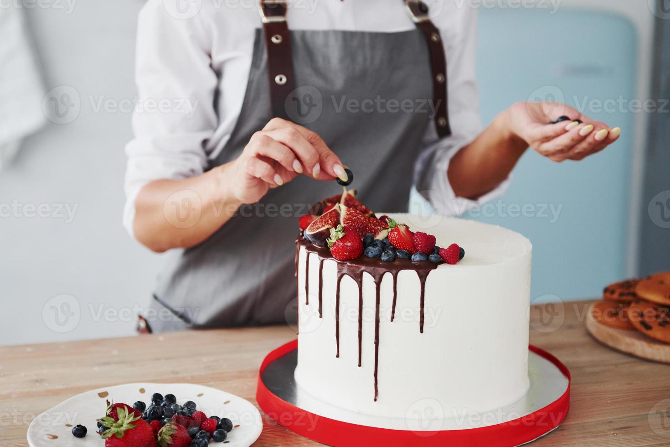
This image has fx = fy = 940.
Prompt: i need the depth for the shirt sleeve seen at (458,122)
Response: Depth: 120.9 cm.

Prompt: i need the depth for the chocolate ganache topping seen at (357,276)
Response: Depth: 82.1 cm.

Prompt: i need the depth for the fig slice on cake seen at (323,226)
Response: Depth: 86.5 cm.

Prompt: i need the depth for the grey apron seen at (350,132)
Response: Depth: 113.6 cm.

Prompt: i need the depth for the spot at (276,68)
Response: Depth: 107.5 cm.

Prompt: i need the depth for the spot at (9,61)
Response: Depth: 141.8 cm.

